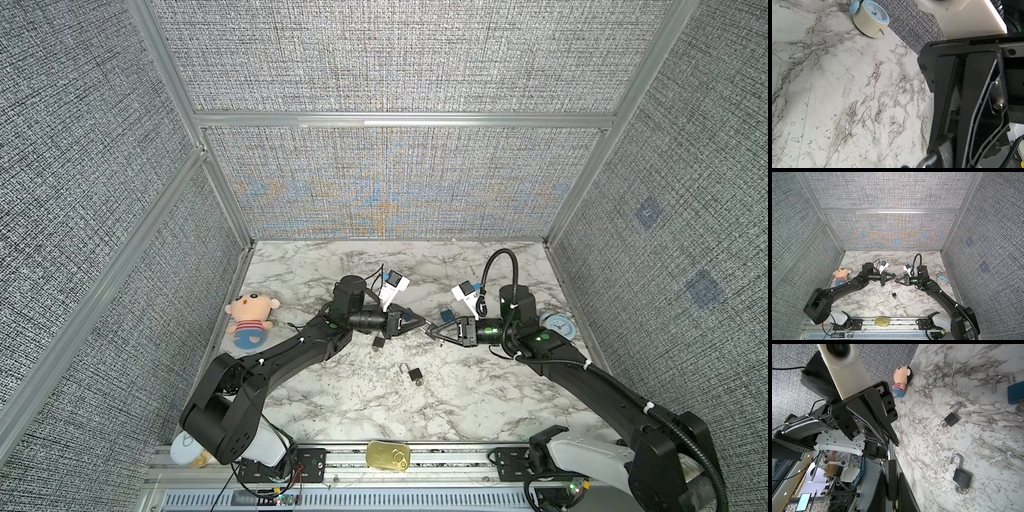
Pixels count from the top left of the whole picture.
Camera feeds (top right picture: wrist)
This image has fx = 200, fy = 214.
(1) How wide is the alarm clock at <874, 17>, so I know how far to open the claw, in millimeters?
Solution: Somewhere near 97 mm.
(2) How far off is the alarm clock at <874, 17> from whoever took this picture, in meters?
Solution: Close to 0.48 m.
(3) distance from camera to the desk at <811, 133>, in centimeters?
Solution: Depth: 29 cm.
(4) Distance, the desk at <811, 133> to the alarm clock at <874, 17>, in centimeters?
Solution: Roughly 28 cm.
